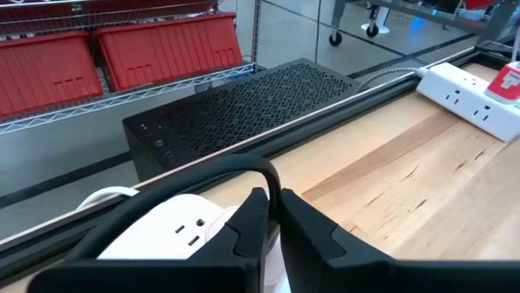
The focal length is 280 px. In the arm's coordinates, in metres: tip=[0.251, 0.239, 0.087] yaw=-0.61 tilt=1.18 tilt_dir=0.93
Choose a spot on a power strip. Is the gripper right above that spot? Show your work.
Power strip: at (450, 86)
Where the gripper would land: (274, 205)
Error right in the picture ≈ 0.225 m
Error up in the picture ≈ 0.219 m
Picture right, in the arm's axes = (cos(yaw), sin(yaw)) = (cos(-0.61), sin(-0.61)) = (0.820, -0.573)
Picture up, in the arm's axes = (-sin(yaw), cos(yaw)) = (0.573, 0.820)
Move = error right × picture right + error up × picture up = 0.225 × (0.820, -0.573) + 0.219 × (0.573, 0.820) = (0.310, 0.051) m
New position = tip + move = (0.251, 0.239) + (0.310, 0.051) = (0.561, 0.290) m
Distance to move = √(0.310² + 0.051²) = 0.314 m
Lined up (within 0.02 m)? 0.314 ≥ 0.02, so no
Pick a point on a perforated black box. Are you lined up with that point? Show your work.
Perforated black box: at (179, 132)
Where the gripper would land: (274, 205)
Error right in the picture ≈ -0.123 m
Error up in the picture ≈ 0.334 m
Picture right, in the arm's axes = (cos(yaw), sin(yaw)) = (cos(-0.61), sin(-0.61)) = (0.820, -0.573)
Picture up, in the arm's axes = (-sin(yaw), cos(yaw)) = (0.573, 0.820)
Move = error right × picture right + error up × picture up = -0.123 × (0.820, -0.573) + 0.334 × (0.573, 0.820) = (0.091, 0.344) m
New position = tip + move = (0.251, 0.239) + (0.091, 0.344) = (0.342, 0.583) m
Distance to move = √(0.091² + 0.344²) = 0.356 m
Lined up (within 0.02 m)? 0.356 ≥ 0.02, so no
